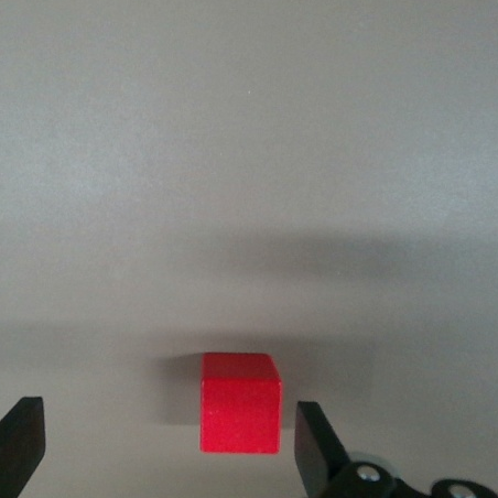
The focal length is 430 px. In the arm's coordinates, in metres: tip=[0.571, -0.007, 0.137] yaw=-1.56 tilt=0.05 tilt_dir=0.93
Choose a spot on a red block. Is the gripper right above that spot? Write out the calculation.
Red block: pixel (241, 385)
Spot straight below the gripper: (191, 340)
Gap right in the image ≈ 0.033 m
Gap up in the image ≈ -0.016 m
Image right, in the arm's axes = (cos(yaw), sin(yaw)) = (cos(-1.56), sin(-1.56)) = (0.011, -1.000)
Image up, in the arm's axes = (-sin(yaw), cos(yaw)) = (1.000, 0.011)
Move = gap right × image right + gap up × image up = 0.033 × (0.011, -1.000) + (-0.016) × (1.000, 0.011) = (-0.016, -0.033) m
Target = tip + move = (0.571, -0.007) + (-0.016, -0.033) = (0.555, -0.040) m
Distance to move = √((-0.016)² + (-0.033)²) = 0.037 m
Lined up (within 0.02 m)? 0.037 ≥ 0.02, so no
